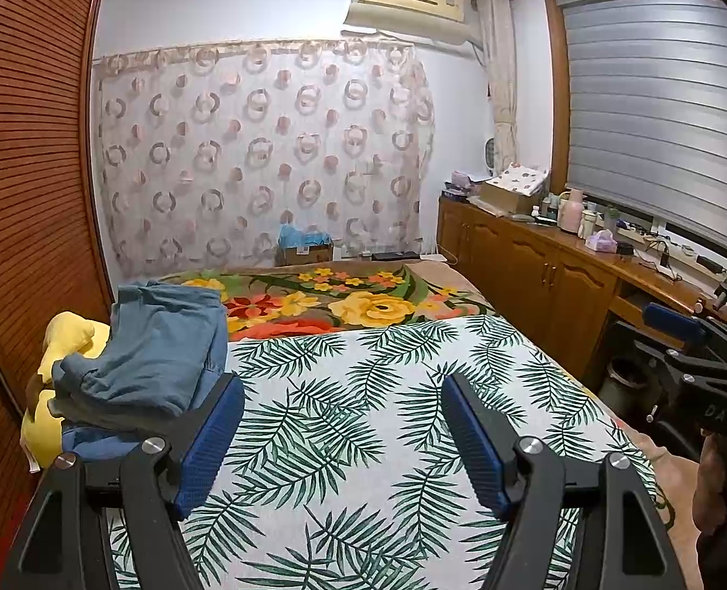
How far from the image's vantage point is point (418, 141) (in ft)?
6.650

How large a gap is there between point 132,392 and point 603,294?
1525mm

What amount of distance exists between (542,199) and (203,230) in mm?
2059

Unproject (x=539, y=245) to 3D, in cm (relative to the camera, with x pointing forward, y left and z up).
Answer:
(146.9, -86.9, 23.9)

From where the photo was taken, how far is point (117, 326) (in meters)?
0.317

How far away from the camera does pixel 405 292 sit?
1320 mm

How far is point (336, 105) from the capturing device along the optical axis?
181.1 centimetres

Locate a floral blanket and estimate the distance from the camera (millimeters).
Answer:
(350, 300), 1262 millimeters

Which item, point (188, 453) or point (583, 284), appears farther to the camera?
point (583, 284)

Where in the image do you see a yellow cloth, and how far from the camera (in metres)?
(62, 343), 0.448 metres

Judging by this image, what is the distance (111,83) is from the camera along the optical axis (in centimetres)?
127.5

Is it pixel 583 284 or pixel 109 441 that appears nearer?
pixel 109 441

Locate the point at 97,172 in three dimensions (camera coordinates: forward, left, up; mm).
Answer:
(1479, 1633, 771)

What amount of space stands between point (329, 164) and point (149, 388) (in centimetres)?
193.9

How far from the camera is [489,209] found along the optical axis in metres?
1.815

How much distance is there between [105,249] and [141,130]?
2.634ft

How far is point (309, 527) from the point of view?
0.240 m

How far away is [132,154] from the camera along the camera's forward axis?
5.020 feet

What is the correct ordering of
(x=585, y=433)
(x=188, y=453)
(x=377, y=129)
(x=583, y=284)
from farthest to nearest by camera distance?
(x=377, y=129)
(x=583, y=284)
(x=585, y=433)
(x=188, y=453)
